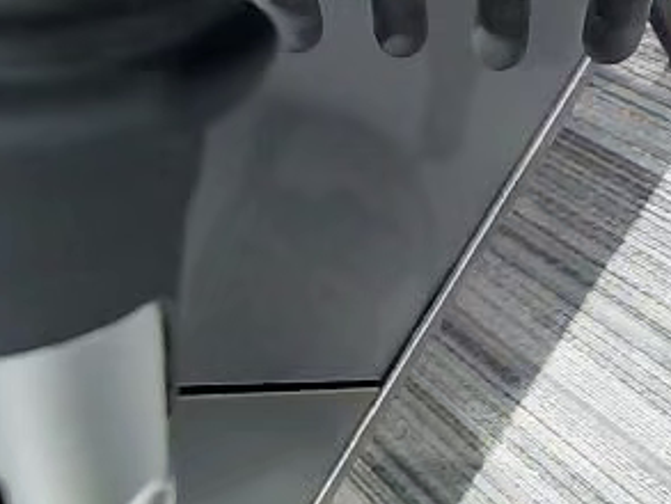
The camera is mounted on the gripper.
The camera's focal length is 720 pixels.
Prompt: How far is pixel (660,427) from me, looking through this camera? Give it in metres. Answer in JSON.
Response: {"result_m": 0.587}

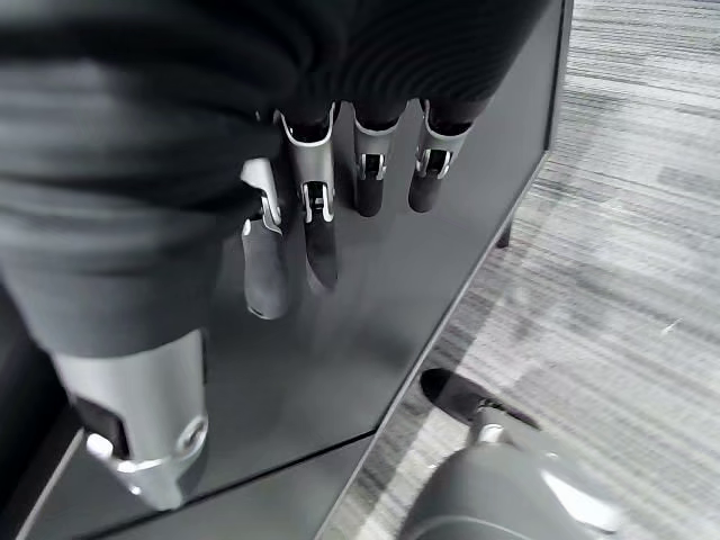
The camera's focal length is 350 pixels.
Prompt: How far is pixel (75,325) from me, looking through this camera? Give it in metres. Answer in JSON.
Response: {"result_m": 0.060}

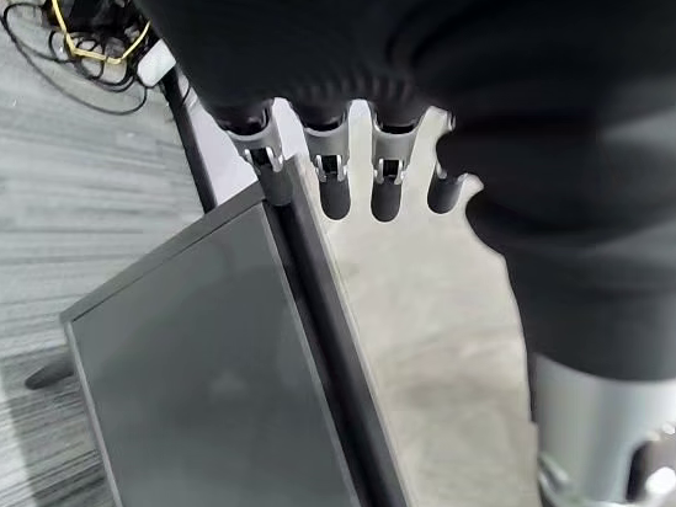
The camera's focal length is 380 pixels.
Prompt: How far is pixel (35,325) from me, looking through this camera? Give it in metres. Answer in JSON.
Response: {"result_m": 0.652}

